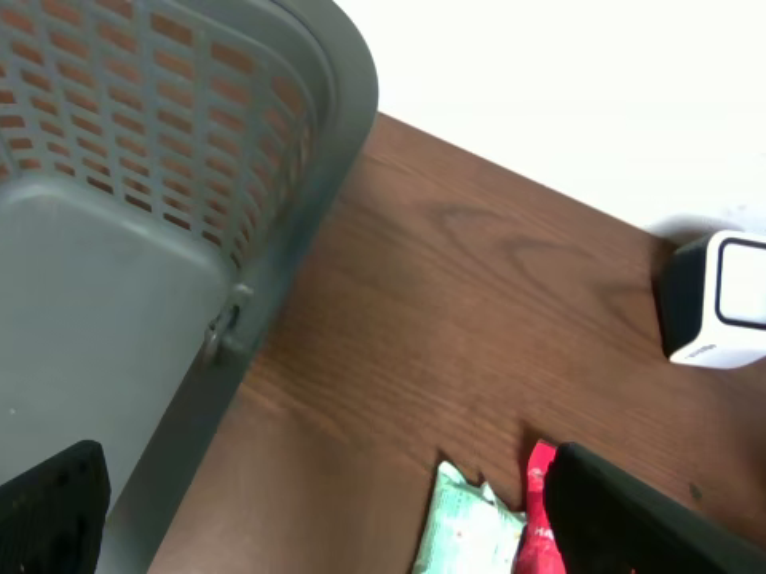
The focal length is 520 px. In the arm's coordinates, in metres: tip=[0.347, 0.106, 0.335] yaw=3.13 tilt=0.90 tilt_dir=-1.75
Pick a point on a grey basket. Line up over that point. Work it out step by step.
Grey basket: pixel (335, 96)
Where the gripper would land: (227, 509)
Error right in the image ~ 0.020 m
Error up in the image ~ 0.160 m
Image right, in the arm's axes = (cos(yaw), sin(yaw)) = (cos(3.13), sin(3.13)) = (-1.000, 0.012)
Image up, in the arm's axes = (-sin(yaw), cos(yaw)) = (-0.012, -1.000)
Move = error right * image right + error up * image up = 0.020 * (-1.000, 0.012) + 0.160 * (-0.012, -1.000) = (-0.022, -0.160) m
New position = tip + move = (0.347, 0.106) + (-0.022, -0.160) = (0.325, -0.054) m
Distance to move = sqrt((-0.022)**2 + (-0.160)**2) = 0.162 m
Lined up before the move (within 0.02 m)? 0.162 >= 0.02, so no
